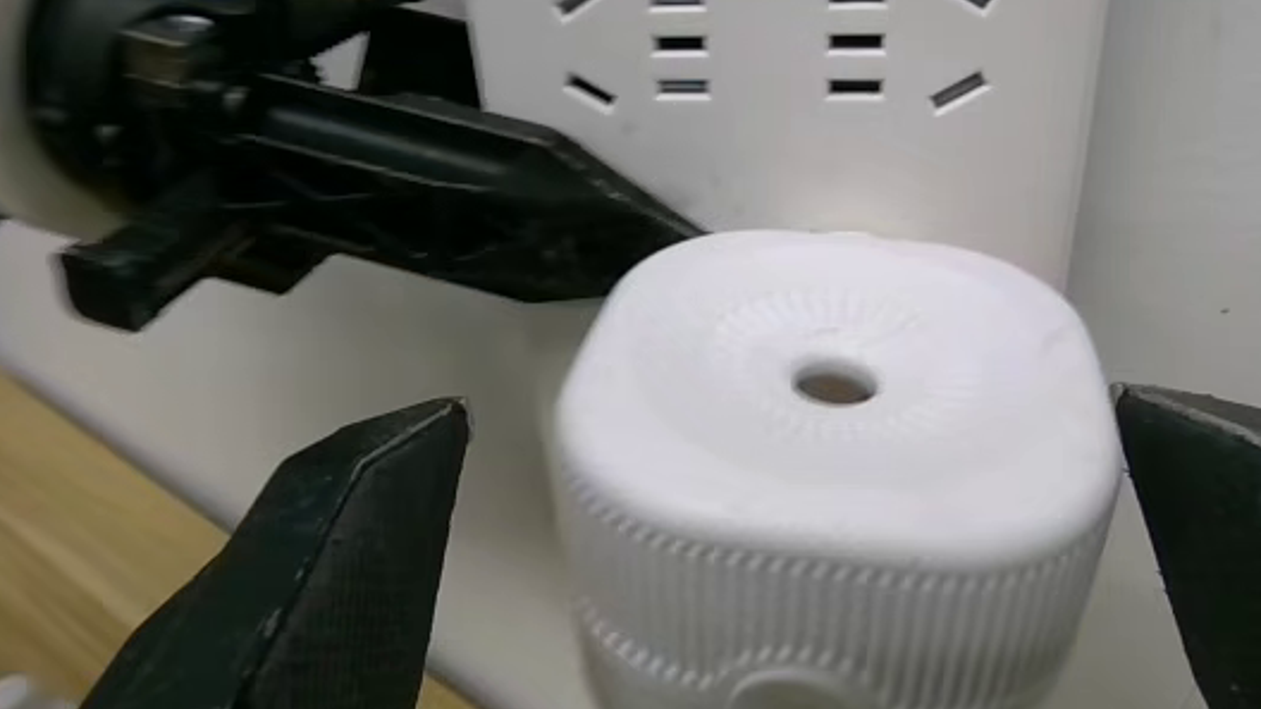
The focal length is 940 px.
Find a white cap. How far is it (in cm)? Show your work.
Position in the image: (839, 459)
Edges: (556, 473), (1096, 563)
Size in the image = √((1096 − 556)² + (563 − 473)²) = 547 px
Actual size ≈ 5.2 cm
Depth = focal length × actual size / size in the image = 940 × 5.2 / 547 = 8.9 cm
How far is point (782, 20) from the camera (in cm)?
12.7
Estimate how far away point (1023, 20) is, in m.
0.123
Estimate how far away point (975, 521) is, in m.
0.082
